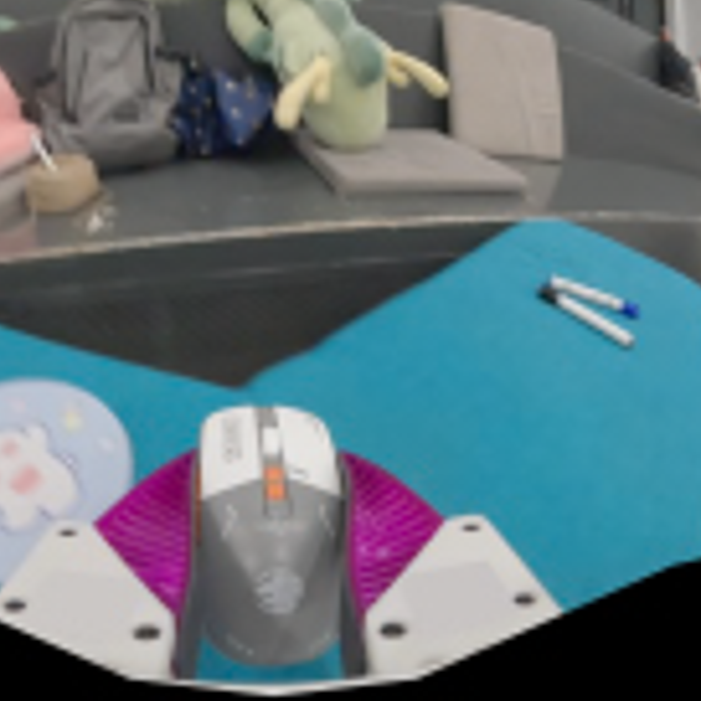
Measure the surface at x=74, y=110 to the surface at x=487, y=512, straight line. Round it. 101 cm.
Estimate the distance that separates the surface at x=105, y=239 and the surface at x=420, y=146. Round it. 80 cm.
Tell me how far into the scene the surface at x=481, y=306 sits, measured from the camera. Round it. 51 cm.
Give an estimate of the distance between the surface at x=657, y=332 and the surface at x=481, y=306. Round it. 27 cm.
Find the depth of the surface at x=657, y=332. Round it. 50 cm.
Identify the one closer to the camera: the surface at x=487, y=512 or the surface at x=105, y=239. The surface at x=487, y=512.
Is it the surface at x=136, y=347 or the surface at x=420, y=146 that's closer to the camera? The surface at x=136, y=347.
